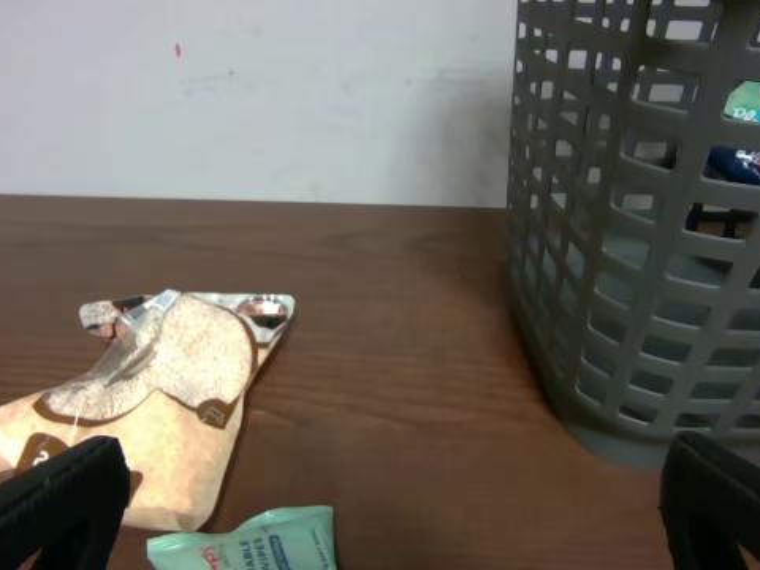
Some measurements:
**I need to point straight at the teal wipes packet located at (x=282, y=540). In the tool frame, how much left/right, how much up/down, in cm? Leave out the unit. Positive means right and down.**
(-3.8, 12.8)

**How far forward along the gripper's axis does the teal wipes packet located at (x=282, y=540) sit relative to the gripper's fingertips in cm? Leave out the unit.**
8.3

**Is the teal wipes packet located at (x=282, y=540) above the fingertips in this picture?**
no

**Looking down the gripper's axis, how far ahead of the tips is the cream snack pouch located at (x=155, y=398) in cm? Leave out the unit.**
17.7

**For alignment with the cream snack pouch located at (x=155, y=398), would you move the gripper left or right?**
left

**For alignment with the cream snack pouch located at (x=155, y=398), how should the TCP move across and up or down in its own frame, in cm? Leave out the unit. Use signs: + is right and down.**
(-12.8, 12.4)

